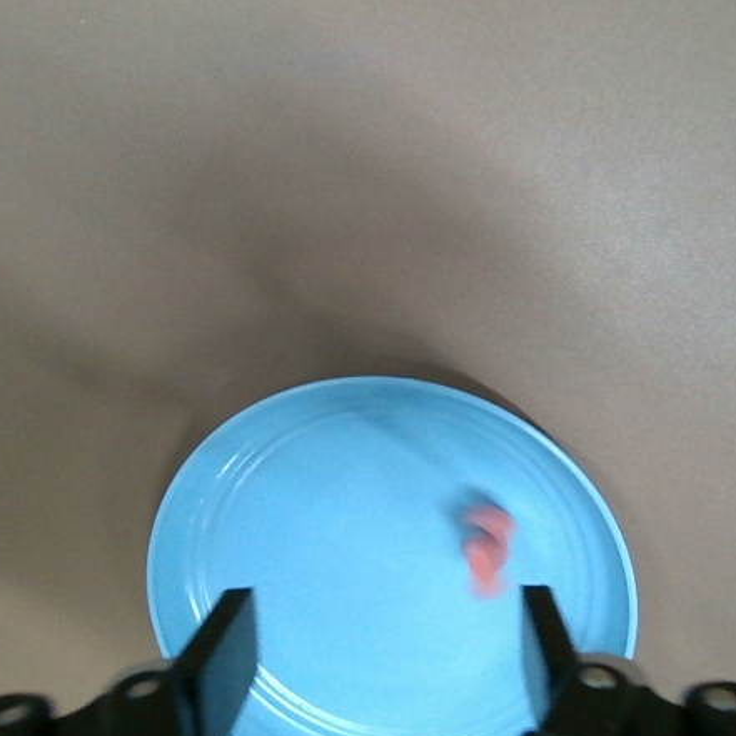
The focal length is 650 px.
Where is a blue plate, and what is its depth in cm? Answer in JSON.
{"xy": [324, 498], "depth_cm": 26.5}
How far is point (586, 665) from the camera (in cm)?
11.5
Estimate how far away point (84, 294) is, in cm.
26.0
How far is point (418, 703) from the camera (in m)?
0.286
